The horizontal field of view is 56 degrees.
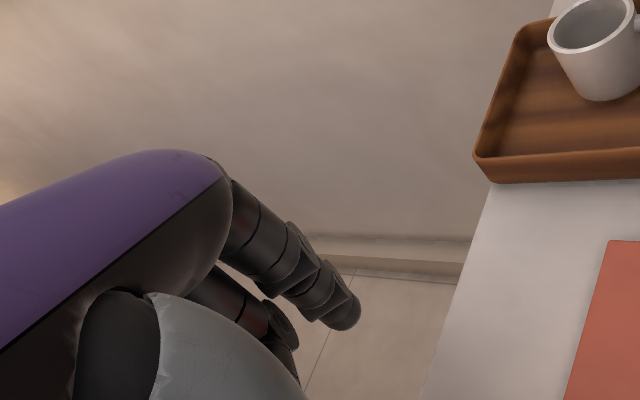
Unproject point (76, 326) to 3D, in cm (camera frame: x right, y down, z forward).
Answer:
(-4.7, 2.4, 11.7)

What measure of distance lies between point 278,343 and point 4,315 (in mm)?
176

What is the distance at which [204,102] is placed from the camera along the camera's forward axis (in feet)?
4.712

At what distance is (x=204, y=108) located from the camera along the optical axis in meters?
1.462

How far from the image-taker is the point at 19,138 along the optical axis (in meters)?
2.250

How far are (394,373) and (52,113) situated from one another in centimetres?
130.2

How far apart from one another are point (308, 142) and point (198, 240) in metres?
1.230

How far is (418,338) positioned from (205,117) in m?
0.764

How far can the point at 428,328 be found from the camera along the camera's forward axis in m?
1.513

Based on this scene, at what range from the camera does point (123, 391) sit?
0.385ft

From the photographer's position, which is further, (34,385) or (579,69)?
(579,69)

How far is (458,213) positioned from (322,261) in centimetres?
113.2

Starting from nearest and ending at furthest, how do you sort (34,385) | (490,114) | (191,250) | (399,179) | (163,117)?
(34,385) → (191,250) → (490,114) → (399,179) → (163,117)

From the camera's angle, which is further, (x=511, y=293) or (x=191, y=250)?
(x=511, y=293)

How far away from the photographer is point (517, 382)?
32.7 centimetres

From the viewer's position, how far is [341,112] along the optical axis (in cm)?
123.7

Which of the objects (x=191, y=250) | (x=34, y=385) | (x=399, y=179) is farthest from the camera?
(x=399, y=179)

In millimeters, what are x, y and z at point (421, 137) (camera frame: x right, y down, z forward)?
(200, -123, 1197)

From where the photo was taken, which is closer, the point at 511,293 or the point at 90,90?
the point at 511,293

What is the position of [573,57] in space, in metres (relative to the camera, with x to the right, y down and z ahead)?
(0.156, -0.087, 0.372)

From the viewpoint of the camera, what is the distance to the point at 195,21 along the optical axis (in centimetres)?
117.4

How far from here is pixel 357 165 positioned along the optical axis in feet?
4.577

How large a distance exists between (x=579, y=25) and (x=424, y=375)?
1170 mm
